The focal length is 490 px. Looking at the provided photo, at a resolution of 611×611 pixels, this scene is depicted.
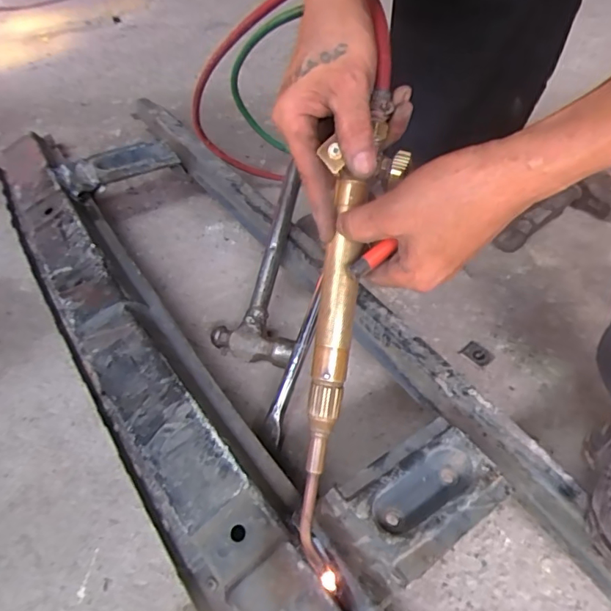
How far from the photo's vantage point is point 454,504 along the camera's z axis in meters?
0.423

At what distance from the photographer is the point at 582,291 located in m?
0.732

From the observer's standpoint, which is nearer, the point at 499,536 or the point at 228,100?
the point at 499,536

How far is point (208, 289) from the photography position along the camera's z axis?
2.464 feet

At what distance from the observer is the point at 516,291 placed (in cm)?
73.4

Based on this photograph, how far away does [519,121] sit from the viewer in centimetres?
58.8

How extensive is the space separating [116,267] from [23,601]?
0.374 meters

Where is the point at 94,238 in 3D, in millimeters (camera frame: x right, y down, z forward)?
(-292, -94, 676)

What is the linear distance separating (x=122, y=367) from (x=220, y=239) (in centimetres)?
36.4

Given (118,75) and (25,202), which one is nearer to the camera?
(25,202)

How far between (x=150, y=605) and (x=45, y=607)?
102 mm

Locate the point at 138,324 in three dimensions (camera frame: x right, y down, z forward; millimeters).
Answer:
(-191, 22, 560)

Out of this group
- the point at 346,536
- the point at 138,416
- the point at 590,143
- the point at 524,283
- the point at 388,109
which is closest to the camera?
the point at 590,143

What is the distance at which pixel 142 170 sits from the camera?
0.810m

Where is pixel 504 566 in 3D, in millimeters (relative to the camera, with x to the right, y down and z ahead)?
(197, 259, 484)

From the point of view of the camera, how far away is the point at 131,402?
1.627 ft

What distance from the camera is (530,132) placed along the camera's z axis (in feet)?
0.851

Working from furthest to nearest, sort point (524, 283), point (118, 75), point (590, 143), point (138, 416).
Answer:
point (118, 75)
point (524, 283)
point (138, 416)
point (590, 143)

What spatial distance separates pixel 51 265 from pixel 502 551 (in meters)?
0.634

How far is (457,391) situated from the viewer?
524 mm

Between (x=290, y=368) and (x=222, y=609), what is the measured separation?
10.03 inches

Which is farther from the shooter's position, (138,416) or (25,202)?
(25,202)

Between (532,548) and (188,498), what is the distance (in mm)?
350
